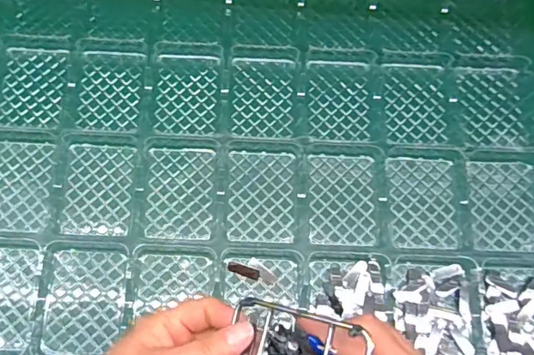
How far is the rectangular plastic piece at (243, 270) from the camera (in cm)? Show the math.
Edges: (227, 264), (260, 276)
True span: about 3.0 cm
Span in pixels = sqrt((260 - 227)^2 + (276 - 264)^2) = 35 px
Focal length: about 490 px
Depth = focal length * true span / span in pixels = 490 * 3.0 / 35 = 42.0 cm
